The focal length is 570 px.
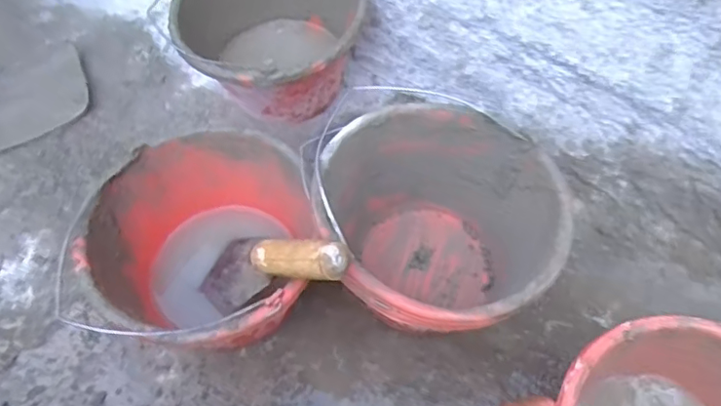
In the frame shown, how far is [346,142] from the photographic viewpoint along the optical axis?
0.59 metres

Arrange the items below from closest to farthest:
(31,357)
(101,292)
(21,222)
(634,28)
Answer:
1. (101,292)
2. (634,28)
3. (31,357)
4. (21,222)

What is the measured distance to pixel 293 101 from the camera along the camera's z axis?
768 mm

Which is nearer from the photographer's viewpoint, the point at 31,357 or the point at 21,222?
the point at 31,357

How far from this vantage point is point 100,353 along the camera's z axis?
68.2 cm

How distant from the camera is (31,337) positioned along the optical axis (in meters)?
0.70

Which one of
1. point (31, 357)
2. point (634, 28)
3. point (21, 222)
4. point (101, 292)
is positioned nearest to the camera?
point (101, 292)

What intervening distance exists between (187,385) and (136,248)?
0.17 metres

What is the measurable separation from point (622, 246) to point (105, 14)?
3.017 feet

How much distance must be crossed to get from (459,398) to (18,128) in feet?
2.65

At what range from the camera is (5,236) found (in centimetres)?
78.4

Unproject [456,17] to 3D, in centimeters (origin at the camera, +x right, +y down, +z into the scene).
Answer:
(12.2, -23.7, 72.4)

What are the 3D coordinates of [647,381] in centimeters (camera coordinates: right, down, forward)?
(28.3, 17.5, 56.0)

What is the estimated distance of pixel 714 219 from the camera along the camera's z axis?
0.67 metres

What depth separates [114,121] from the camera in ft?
2.88

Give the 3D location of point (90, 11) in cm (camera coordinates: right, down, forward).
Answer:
(-47.9, -33.9, 100.6)

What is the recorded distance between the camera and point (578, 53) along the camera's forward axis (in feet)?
2.09

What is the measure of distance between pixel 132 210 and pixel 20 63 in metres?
0.50

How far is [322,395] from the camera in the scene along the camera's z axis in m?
0.63

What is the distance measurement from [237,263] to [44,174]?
384mm

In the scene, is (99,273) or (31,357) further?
(31,357)

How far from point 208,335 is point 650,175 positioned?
54.1 centimetres
